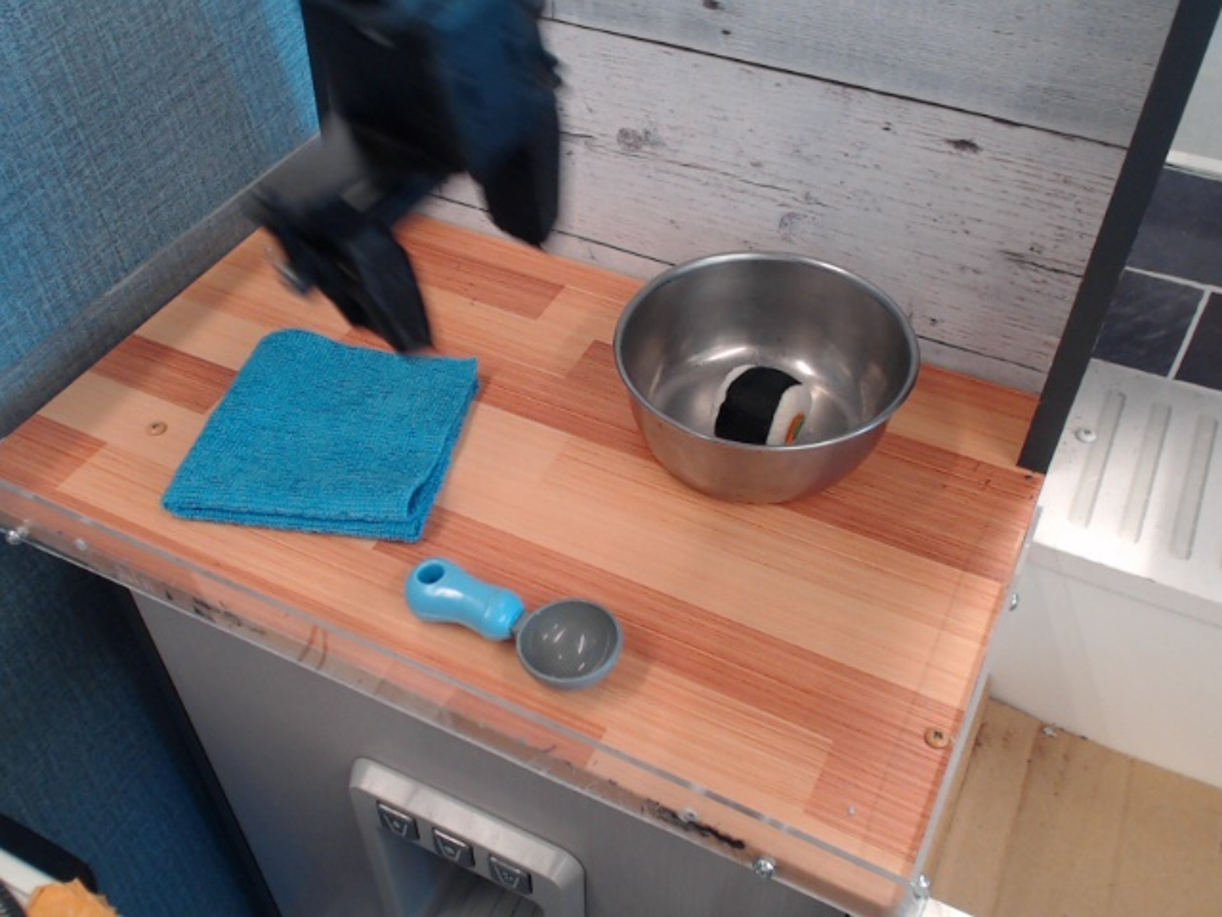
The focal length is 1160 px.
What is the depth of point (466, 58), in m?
0.262
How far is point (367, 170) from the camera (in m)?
0.280
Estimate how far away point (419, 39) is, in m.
0.251
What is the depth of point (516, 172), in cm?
33.9
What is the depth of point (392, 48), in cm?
26.0
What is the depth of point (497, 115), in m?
0.277
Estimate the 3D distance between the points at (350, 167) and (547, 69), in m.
0.070
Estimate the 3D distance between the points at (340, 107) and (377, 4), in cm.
4.6
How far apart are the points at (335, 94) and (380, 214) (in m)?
0.031
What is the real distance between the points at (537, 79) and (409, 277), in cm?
6.6
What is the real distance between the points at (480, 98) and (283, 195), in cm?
5.3
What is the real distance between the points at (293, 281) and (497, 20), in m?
0.085
